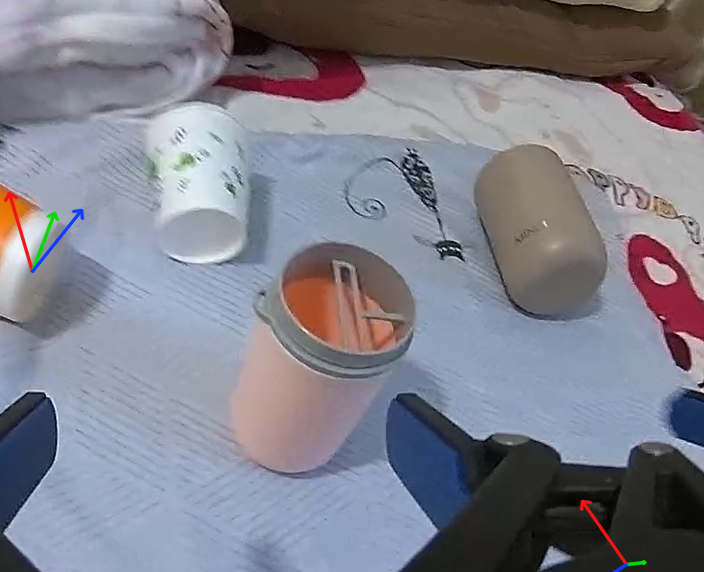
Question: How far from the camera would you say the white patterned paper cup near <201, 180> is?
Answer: 375 millimetres

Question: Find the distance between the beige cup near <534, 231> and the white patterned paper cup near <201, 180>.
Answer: 218 millimetres

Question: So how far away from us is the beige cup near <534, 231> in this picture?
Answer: 437 millimetres

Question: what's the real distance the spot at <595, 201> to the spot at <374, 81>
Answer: 249 millimetres

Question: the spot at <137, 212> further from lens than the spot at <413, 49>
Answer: Nope

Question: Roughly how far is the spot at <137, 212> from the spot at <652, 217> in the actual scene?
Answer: 523 millimetres

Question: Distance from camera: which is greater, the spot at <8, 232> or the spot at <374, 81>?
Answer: The spot at <374, 81>

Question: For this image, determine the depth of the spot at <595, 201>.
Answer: 636 millimetres

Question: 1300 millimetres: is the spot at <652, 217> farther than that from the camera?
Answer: Nope

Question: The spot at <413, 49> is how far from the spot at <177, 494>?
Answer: 525 millimetres

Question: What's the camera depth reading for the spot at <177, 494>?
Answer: 307 millimetres

